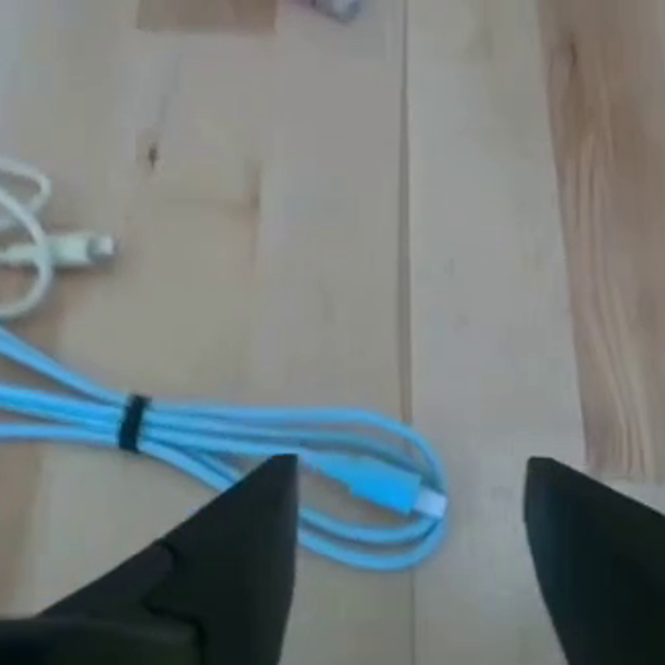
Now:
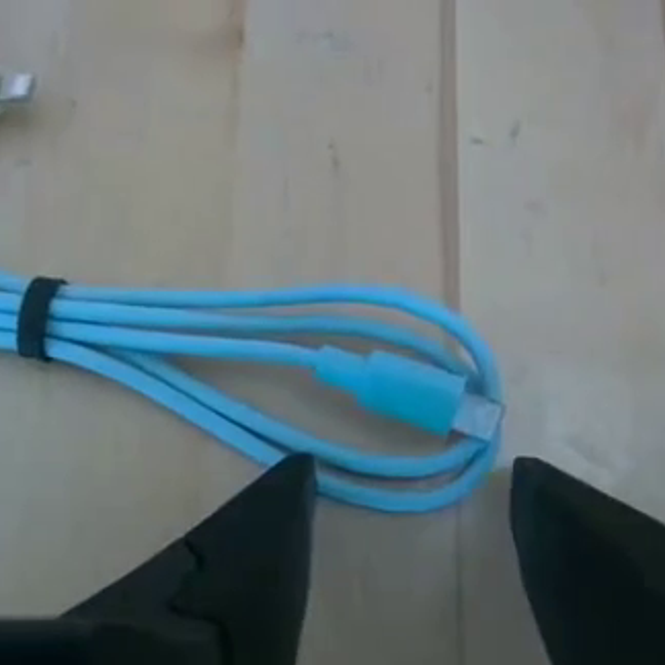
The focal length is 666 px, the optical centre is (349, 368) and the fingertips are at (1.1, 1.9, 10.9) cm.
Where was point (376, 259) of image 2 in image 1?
[354, 367]
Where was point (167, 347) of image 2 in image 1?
[219, 447]
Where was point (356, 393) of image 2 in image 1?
[348, 485]
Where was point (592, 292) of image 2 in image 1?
[506, 382]
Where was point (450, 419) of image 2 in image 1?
[412, 504]
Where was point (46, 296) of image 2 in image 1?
[139, 409]
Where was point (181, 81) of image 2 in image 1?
[216, 236]
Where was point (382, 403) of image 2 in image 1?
[366, 492]
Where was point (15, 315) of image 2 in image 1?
[117, 421]
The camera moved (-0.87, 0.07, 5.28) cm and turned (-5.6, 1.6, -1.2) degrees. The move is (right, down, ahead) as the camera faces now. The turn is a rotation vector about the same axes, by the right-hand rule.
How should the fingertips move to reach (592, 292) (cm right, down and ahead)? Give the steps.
Match in image 1: (506, 382)
Lens distortion: small
With the camera's turn undone = (506, 382) rotated by (5.6, -1.6, 1.2) degrees = (487, 320)
Shift in x = 487 − 592 = -105 px
Pixels from centre = 487 − 349 = 138 px
Depth = (focal length × move right − pixels from centre × move ahead) / shift = (666 × (-0.87) − 138 × 5.28) / (-105) = (-579.42 − 728.64) / (-105) = -1308.06 / (-105) = 12.5 cm
Right of the camera = (x − centre x) × depth / focal length = (592 − 349) × 12.5 / 666 = 4.6 cm
Down from the camera = (y − centre y) × depth / focal length = (292 − 368) × 12.5 / 666 = -1.4 cm
Offset = (right, down, depth) − fingertips = (4.6, -1.4, 12.5) − (1.1, 1.9, 10.9) = (3.5, -3.3, 1.6) cm
Between the fingers? no
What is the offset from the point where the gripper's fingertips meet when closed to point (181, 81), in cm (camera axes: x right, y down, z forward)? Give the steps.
Match in image 1: (216, 236)
Lens distortion: small
With the camera's turn undone = (216, 236) rotated by (5.6, -1.6, 1.2) degrees = (197, 163)
Shift in y = 163 − 81 = 82 px
Pixels from centre = 163 − 368 = -205 px
Depth = (focal length × move down − pixels from centre × move ahead) / shift = (666 × 0.07 − (-205) × 5.28) / 82 = (46.62 − (-1082.4)) / 82 = 1129.02 / 82 = 13.8 cm
Right of the camera = (x − centre x) × depth / focal length = (181 − 349) × 13.8 / 666 = -3.5 cm
Down from the camera = (y − centre y) × depth / focal length = (81 − 368) × 13.8 / 666 = -5.9 cm
Offset = (right, down, depth) − fingertips = (-3.5, -5.9, 13.8) − (1.1, 1.9, 10.9) = (-4.6, -7.8, 2.9) cm
Between the fingers? no
